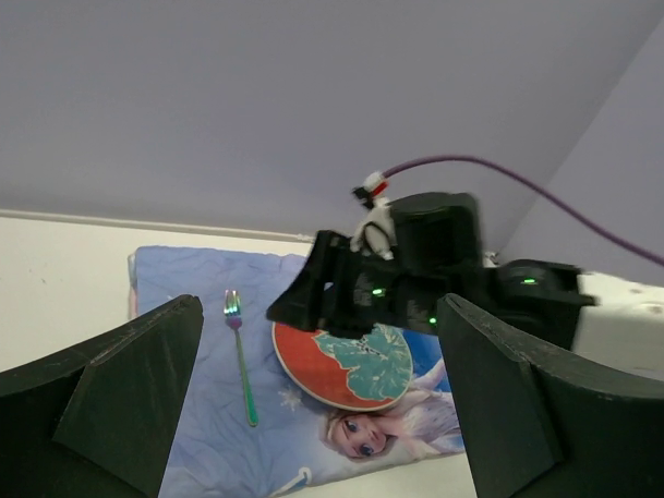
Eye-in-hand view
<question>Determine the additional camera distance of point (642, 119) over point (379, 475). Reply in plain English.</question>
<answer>Compared with point (379, 475), point (642, 119) is farther from the lens by 31.8 centimeters.</answer>
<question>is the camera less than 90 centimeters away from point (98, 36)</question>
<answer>yes</answer>
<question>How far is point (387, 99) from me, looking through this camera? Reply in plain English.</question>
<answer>In camera coordinates, point (387, 99) has a depth of 73.9 centimeters.</answer>
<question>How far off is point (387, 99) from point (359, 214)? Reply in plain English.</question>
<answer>As the crow flies, point (359, 214) to point (387, 99) is 23.9 centimeters.</answer>
